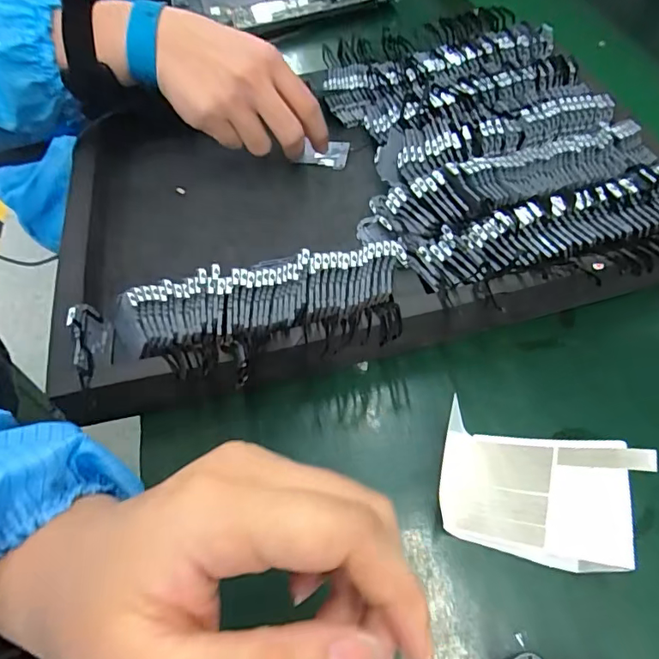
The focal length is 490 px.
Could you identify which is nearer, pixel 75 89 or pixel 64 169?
pixel 75 89

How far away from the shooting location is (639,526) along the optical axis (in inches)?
9.55

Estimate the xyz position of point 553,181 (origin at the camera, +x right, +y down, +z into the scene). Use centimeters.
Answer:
(15.8, -10.4, 33.6)

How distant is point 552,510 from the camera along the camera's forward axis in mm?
234

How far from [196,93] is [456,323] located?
0.234 m

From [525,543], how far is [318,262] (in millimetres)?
194

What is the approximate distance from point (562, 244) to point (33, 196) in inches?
26.70

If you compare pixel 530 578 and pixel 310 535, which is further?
pixel 530 578

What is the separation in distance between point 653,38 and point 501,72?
127.9cm

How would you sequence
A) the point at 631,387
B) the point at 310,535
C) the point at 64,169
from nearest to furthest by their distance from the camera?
the point at 310,535
the point at 631,387
the point at 64,169

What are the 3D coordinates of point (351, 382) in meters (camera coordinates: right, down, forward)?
(0.015, 0.035, 0.318)

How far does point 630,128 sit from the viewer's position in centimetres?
33.9

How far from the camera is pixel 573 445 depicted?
0.806 ft

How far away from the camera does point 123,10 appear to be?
1.142 feet

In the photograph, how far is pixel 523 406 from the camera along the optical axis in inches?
11.53

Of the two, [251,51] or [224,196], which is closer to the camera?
[251,51]

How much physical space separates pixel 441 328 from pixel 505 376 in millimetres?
52

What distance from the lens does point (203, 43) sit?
0.346m

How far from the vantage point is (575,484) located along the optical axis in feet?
0.767

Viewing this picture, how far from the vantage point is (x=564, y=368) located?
0.986ft

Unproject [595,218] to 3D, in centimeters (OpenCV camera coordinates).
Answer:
(16.8, -7.0, 30.0)

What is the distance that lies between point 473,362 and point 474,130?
183mm

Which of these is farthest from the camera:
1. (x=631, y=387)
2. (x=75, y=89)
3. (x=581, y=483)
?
(x=75, y=89)
